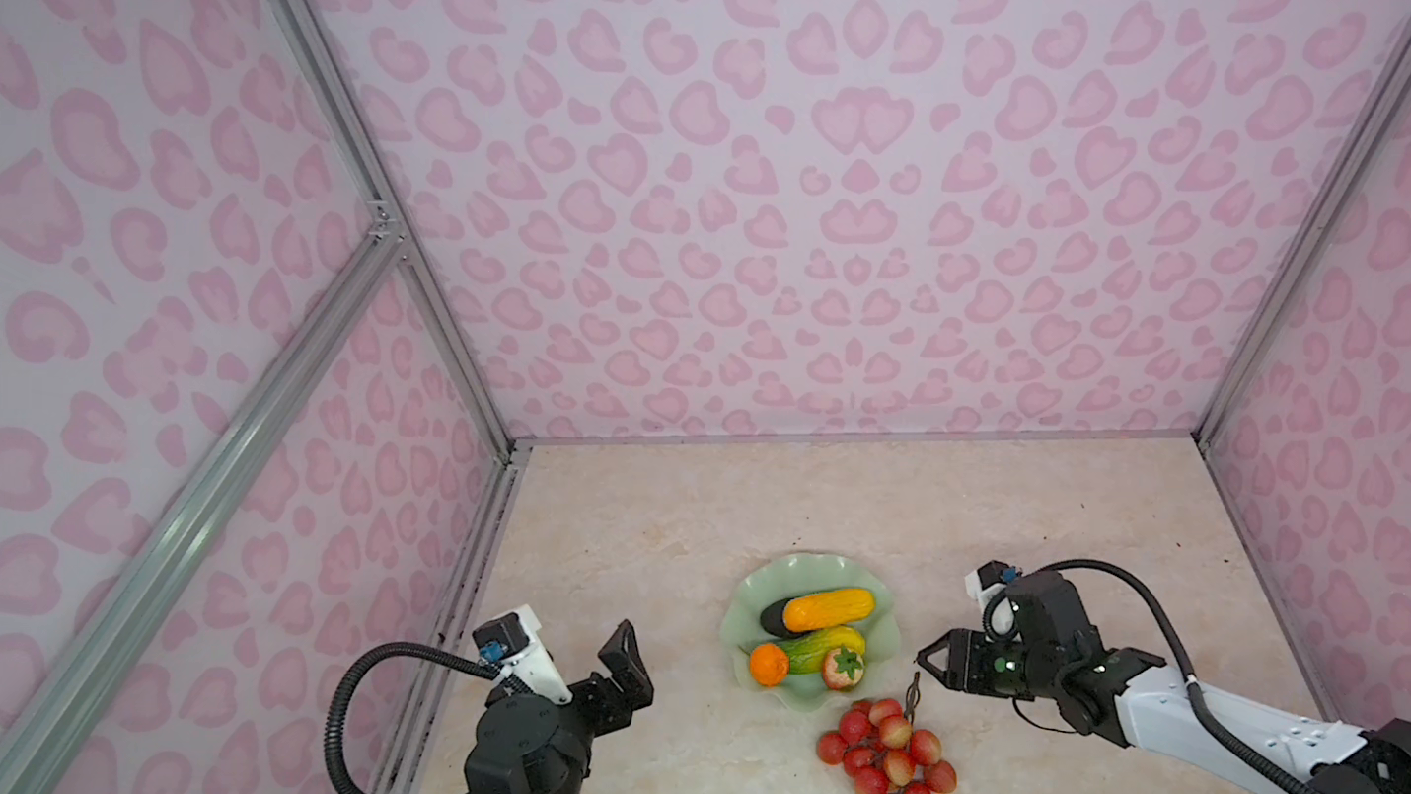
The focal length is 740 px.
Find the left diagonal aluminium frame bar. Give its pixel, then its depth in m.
(381, 247), 0.904 m
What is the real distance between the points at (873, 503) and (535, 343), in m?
0.573
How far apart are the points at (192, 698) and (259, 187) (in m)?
0.508
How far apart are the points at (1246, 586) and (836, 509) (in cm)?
60.3
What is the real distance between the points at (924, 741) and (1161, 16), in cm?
84.0
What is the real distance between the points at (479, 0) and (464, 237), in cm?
29.2
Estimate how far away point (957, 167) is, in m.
0.937
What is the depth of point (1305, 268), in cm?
100.0
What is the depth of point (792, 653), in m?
0.930
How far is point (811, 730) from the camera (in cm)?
91.3
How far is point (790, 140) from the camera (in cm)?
91.2
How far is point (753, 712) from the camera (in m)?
0.929
